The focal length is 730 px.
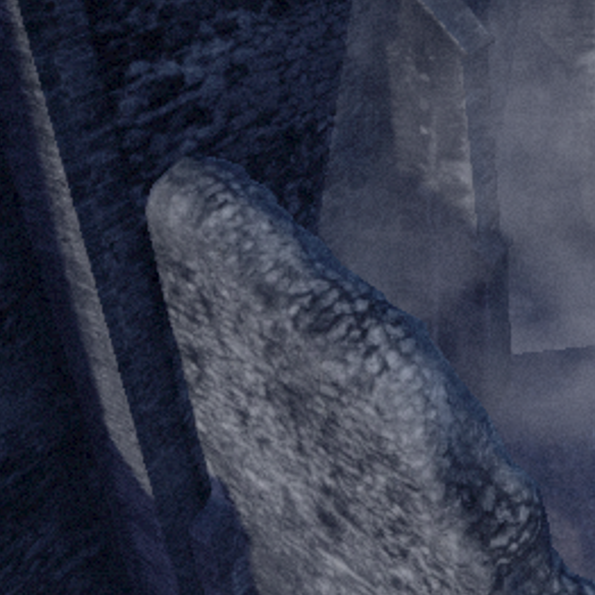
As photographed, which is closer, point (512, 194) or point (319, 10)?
point (319, 10)

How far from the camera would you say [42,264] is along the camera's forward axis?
598 cm

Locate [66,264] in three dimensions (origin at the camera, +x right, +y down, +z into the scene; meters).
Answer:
(-1.70, -0.31, 5.69)

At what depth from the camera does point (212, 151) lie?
20.1 feet

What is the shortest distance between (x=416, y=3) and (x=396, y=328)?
3857 millimetres

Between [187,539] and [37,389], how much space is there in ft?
6.48

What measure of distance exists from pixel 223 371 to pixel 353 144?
298 centimetres

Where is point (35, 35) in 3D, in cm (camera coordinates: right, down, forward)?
(-169, -171, 462)

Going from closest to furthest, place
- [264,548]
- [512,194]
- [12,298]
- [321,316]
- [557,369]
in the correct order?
[321,316] → [12,298] → [264,548] → [557,369] → [512,194]

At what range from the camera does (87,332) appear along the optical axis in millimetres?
6027

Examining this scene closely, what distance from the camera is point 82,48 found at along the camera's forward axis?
4905 millimetres

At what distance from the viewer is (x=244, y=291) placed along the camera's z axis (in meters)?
5.33

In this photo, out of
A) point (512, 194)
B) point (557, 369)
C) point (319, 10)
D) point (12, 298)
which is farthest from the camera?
point (512, 194)

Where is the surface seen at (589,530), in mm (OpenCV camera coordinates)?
(3113, 2359, 8131)

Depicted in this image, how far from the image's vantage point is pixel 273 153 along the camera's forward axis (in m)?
6.74

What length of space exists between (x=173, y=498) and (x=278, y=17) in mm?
4324

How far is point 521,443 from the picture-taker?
30.3ft

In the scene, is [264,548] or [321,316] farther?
[264,548]

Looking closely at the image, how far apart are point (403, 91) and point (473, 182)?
1.30m

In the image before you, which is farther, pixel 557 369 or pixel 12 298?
pixel 557 369

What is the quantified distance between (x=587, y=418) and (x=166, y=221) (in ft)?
20.7

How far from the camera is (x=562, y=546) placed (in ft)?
26.4

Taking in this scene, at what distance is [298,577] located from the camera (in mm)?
6978
